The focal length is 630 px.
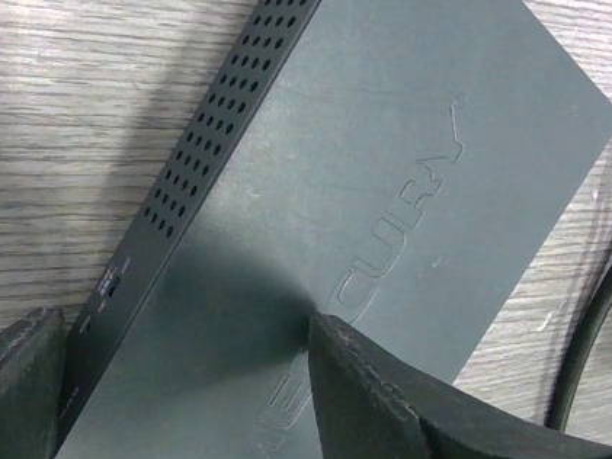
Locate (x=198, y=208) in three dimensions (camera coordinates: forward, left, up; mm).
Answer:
(125, 22, 4)

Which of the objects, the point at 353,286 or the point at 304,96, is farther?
the point at 353,286

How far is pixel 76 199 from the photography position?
13.6cm

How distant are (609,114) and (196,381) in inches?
5.06

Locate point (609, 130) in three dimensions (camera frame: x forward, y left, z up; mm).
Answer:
(183, -79, 26)

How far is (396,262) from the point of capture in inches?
6.10

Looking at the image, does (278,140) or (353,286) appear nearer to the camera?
(278,140)

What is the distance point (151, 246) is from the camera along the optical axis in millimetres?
131

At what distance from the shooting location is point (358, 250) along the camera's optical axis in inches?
5.79

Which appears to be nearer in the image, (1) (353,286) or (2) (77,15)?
(2) (77,15)

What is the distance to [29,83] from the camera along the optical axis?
4.87 inches

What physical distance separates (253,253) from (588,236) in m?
0.15

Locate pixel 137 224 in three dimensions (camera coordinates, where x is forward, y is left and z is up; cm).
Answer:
(14.2, 3.9, 0.1)

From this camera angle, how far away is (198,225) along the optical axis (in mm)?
125

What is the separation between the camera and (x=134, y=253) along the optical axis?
0.446 feet

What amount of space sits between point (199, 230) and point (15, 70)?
5.0cm

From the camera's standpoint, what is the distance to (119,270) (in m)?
0.14

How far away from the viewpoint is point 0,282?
0.13 meters

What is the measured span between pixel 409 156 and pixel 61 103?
0.254 feet

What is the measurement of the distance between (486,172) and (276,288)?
0.06 meters

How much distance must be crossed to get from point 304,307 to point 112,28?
74mm
